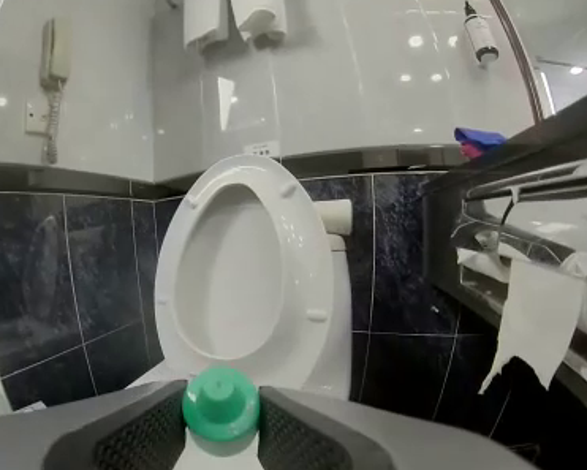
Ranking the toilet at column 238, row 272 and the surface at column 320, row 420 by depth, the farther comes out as the toilet at column 238, row 272.
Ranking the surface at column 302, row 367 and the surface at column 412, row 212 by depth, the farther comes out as the surface at column 412, row 212.
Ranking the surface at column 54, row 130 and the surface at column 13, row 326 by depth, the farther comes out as the surface at column 54, row 130.
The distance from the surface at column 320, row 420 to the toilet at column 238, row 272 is 15.6 inches.
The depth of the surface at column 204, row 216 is 17.3 inches.
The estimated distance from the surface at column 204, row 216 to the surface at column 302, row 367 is 12.7 inches.
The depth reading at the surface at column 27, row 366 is 10.3 inches.
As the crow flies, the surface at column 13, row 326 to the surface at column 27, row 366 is 4.0 inches.
